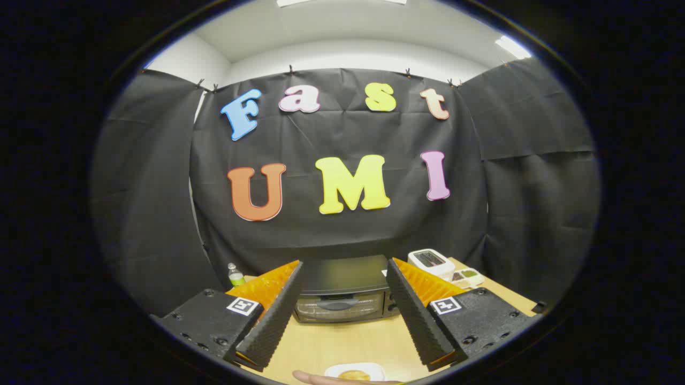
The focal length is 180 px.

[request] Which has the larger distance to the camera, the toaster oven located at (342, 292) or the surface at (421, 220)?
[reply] the surface at (421, 220)
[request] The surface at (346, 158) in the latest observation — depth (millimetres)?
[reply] around 843 mm
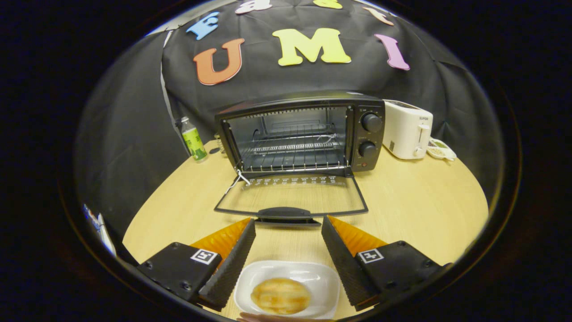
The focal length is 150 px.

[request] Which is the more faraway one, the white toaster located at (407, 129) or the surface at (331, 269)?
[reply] the white toaster located at (407, 129)
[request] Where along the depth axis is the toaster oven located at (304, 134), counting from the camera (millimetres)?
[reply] around 449 mm
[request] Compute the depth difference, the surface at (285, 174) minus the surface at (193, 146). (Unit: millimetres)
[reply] around -87 mm
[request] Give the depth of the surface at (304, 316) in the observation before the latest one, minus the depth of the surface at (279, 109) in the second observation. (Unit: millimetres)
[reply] 162 mm
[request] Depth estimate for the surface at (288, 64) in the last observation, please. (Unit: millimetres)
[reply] around 491 mm
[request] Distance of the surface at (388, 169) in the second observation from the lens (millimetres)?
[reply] around 318 mm
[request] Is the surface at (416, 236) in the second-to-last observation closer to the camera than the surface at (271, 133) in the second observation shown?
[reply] no
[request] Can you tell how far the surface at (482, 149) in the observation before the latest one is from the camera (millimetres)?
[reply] around 886 mm
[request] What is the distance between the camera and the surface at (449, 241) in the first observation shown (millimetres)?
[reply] around 879 mm
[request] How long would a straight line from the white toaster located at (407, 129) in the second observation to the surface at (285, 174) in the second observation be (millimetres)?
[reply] around 350 mm
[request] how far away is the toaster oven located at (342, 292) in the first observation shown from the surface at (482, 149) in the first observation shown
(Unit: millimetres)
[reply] around 1258 mm
